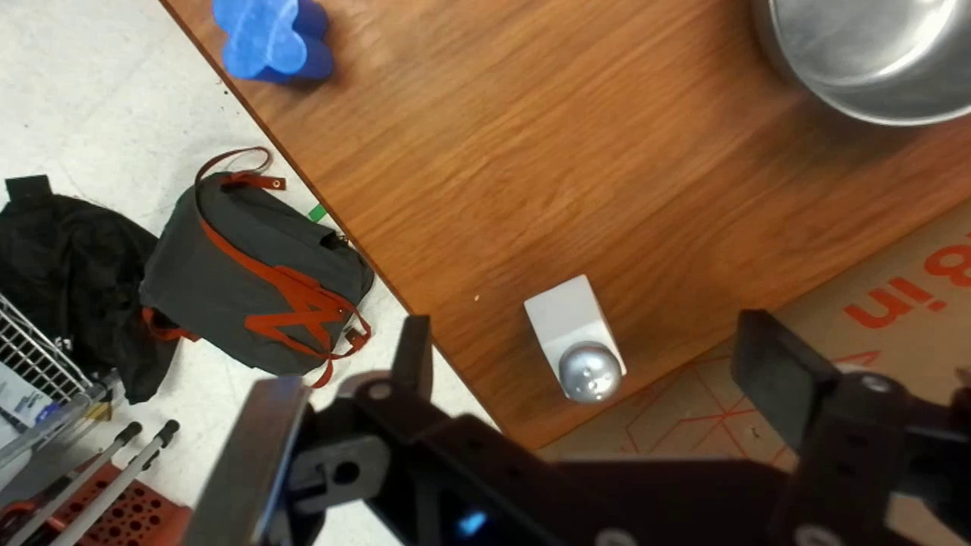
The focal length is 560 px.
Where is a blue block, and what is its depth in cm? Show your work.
Location: (277, 37)
Edge pixels: (224, 42), (327, 42)
Span in pixels = 327 - 224 = 103 px
Actual span: about 4.3 cm
Depth = focal length * actual span / span in pixels = 560 * 4.3 / 103 = 23.4 cm
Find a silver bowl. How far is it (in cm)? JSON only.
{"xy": [850, 68], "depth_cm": 26.0}
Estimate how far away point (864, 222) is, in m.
0.283
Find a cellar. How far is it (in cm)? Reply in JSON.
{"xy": [573, 318], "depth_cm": 26.9}
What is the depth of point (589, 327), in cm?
25.9
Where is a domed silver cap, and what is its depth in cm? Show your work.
Location: (590, 372)
Edge pixels: (558, 372), (621, 372)
Span in pixels = 621 - 558 = 63 px
Actual span: about 2.7 cm
Depth = focal length * actual span / span in pixels = 560 * 2.7 / 63 = 24.0 cm
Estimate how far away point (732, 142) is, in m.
0.273
